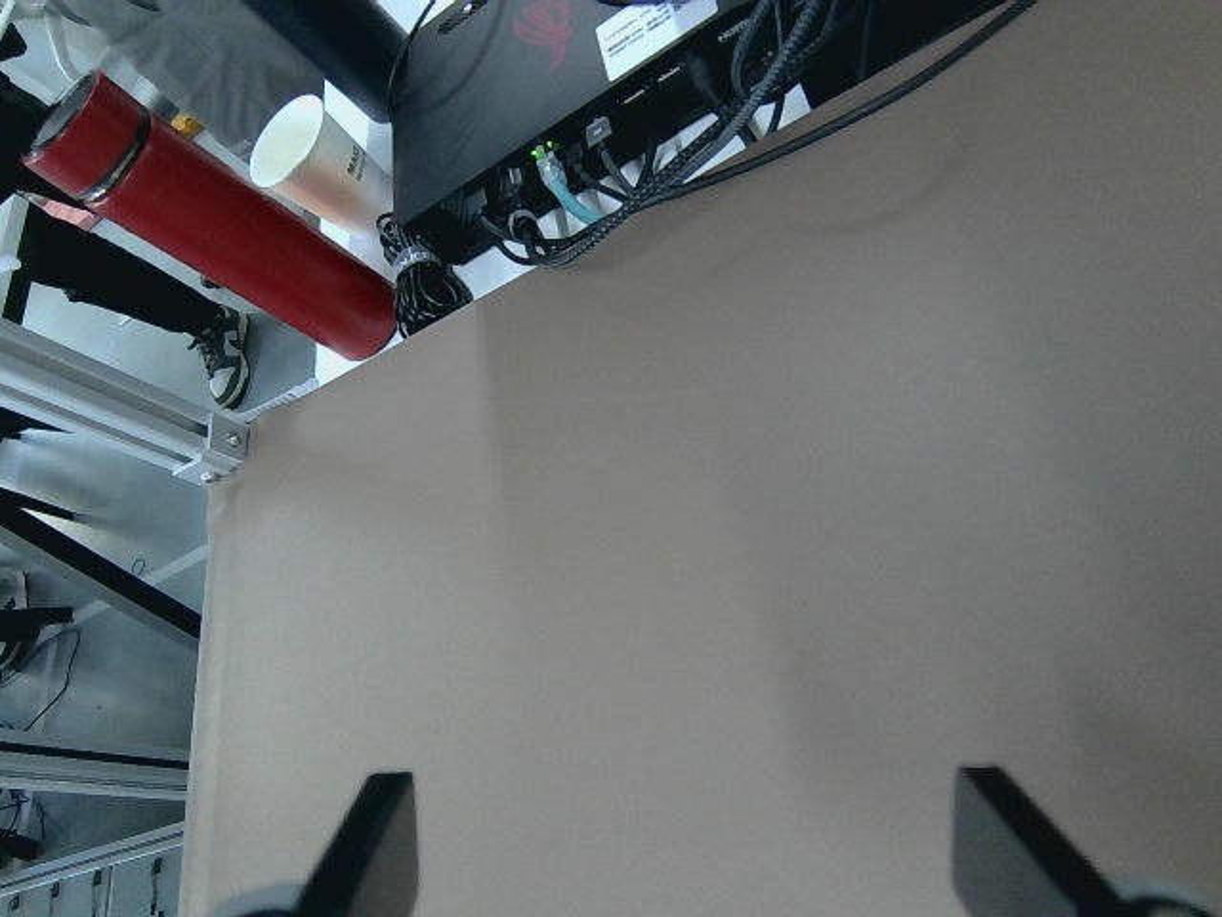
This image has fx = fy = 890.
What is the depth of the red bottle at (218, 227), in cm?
51.1
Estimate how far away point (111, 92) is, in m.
0.450
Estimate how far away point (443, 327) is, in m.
0.469
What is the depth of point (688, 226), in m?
0.403
